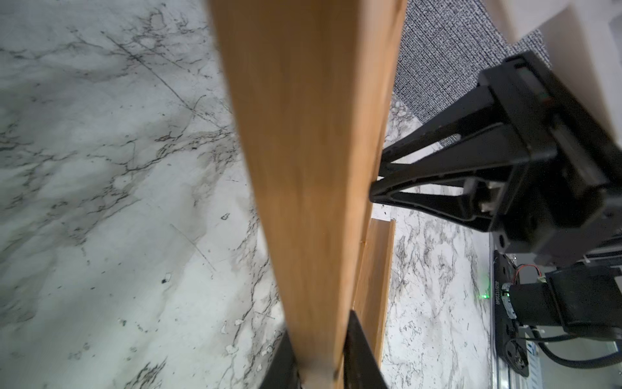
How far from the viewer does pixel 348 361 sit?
0.072 meters

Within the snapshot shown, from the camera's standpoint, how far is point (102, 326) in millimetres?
141

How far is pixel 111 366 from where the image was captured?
137mm

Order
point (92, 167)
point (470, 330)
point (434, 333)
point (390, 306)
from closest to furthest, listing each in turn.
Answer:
point (92, 167), point (390, 306), point (434, 333), point (470, 330)

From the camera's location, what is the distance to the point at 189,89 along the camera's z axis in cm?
22.8

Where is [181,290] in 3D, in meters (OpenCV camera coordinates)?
(-0.106, 0.067, 0.168)

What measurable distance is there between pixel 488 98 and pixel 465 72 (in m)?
0.464

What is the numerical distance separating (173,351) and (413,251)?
0.297 m

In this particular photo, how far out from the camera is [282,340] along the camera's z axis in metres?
0.075

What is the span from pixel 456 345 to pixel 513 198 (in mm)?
291

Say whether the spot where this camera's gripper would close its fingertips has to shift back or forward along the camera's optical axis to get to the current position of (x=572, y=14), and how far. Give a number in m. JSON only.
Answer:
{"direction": "back", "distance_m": 0.028}

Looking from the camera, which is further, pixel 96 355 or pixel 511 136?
pixel 96 355

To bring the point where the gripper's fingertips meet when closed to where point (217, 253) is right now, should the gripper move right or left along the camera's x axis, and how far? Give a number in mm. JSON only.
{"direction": "left", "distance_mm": 88}

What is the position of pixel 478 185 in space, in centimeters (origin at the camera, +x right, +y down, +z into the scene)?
(8.5, -0.6, 11.5)

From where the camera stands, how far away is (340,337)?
6.4 centimetres

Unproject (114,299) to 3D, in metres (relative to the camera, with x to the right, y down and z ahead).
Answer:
(-0.139, 0.064, 0.148)

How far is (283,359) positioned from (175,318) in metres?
0.138

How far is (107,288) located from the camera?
0.484ft

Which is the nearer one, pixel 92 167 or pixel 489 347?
pixel 92 167

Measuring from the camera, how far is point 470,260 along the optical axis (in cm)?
39.2

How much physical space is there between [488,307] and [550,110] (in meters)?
0.400

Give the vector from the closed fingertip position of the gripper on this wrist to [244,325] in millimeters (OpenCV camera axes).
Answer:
(-62, 49, 86)

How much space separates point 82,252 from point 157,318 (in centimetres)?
6.5

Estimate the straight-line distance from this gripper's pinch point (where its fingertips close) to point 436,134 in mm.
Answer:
108

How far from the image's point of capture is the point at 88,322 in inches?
5.44

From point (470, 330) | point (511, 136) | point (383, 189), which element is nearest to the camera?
point (511, 136)

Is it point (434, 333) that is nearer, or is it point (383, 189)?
point (383, 189)
